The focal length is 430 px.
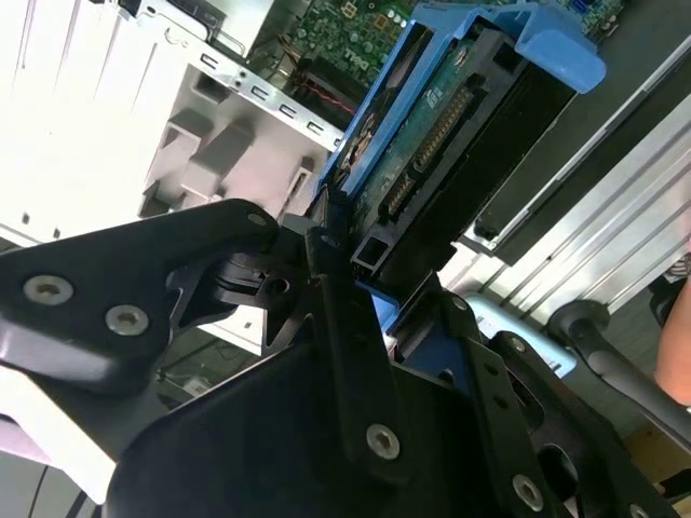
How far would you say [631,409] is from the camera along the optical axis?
6.179 feet

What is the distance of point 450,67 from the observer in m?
0.117

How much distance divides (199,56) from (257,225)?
0.739 feet

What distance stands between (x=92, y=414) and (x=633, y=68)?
0.387 metres

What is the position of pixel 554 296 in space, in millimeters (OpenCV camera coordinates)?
(288, 54, 581)

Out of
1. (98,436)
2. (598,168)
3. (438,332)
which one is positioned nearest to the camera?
(98,436)

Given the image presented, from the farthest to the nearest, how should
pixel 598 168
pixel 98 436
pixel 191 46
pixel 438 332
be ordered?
pixel 598 168
pixel 191 46
pixel 438 332
pixel 98 436

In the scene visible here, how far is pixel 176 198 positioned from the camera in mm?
515

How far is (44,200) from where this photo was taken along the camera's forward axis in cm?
53.5

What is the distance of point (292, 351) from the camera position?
81 millimetres

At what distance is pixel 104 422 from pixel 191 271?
0.036 metres

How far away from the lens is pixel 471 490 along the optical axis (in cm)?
7.0

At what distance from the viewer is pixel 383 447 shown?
0.065 metres

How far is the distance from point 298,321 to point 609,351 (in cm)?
56.9

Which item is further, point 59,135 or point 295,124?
point 59,135

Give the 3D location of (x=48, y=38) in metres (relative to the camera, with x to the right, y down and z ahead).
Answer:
(-0.304, -0.226, 0.436)

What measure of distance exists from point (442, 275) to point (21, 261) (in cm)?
53.5

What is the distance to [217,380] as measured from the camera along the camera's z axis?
73.70 inches

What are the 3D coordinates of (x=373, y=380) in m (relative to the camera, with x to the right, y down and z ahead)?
(0.005, 0.021, 0.075)

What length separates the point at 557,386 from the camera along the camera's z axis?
0.107 m

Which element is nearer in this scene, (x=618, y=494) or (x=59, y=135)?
(x=618, y=494)

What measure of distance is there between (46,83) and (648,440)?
8.049ft

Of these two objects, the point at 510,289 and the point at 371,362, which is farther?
the point at 510,289
